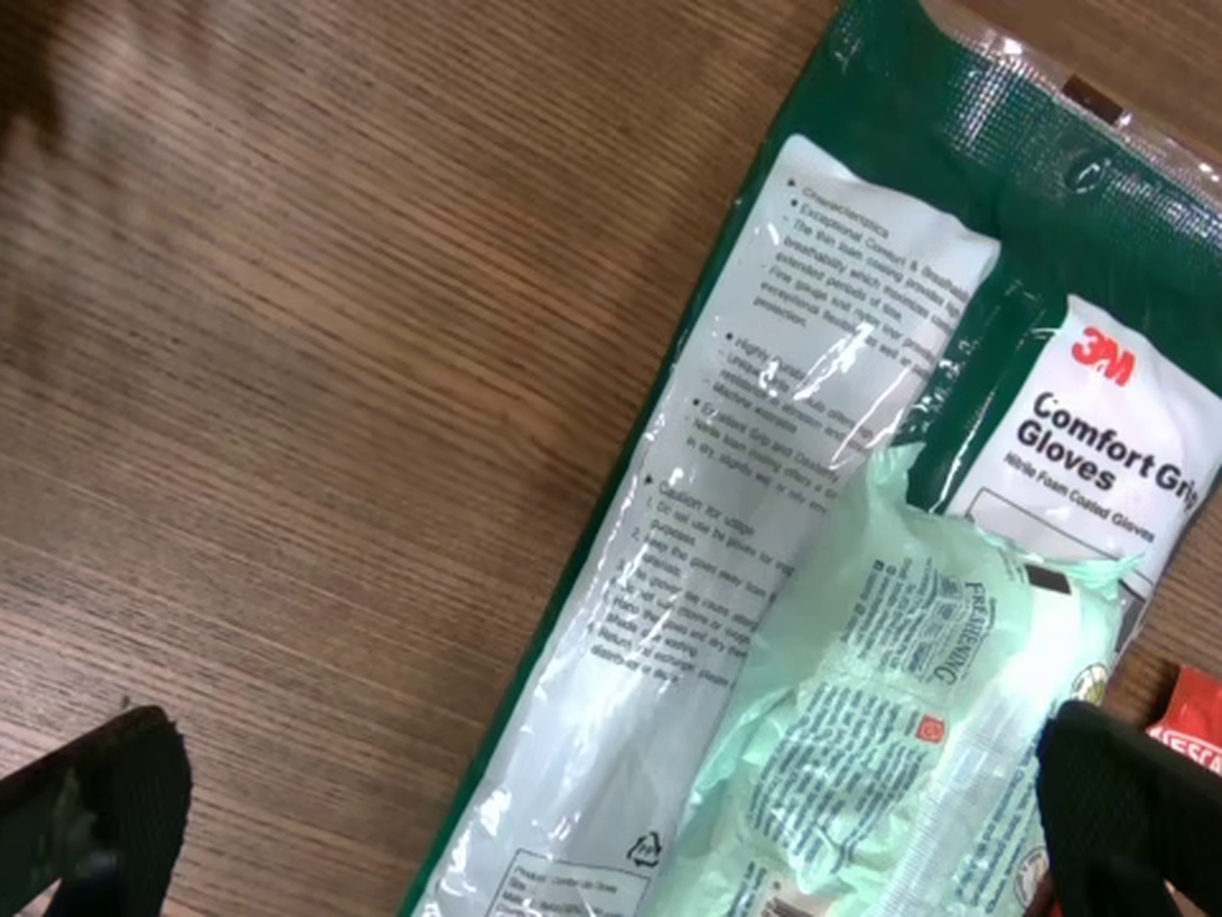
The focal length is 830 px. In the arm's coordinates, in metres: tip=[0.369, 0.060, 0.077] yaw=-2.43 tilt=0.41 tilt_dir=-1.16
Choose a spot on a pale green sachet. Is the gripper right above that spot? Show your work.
Pale green sachet: pixel (935, 635)
Going straight down, the gripper lands at: (563, 587)
Error right in the image ≈ 0.065 m
Error up in the image ≈ 0.000 m
Image right, in the arm's axes = (cos(yaw), sin(yaw)) = (cos(-2.43), sin(-2.43)) = (-0.757, -0.653)
Image up, in the arm's axes = (-sin(yaw), cos(yaw)) = (0.653, -0.757)
Move = error right × image right + error up × image up = 0.065 × (-0.757, -0.653) + 0.000 × (0.653, -0.757) = (-0.049, -0.042) m
Target = tip + move = (0.369, 0.060) + (-0.049, -0.042) = (0.320, 0.018) m
Distance to move = √((-0.049)² + (-0.042)²) = 0.065 m
Lined up (within 0.02 m)? 0.065 ≥ 0.02, so no
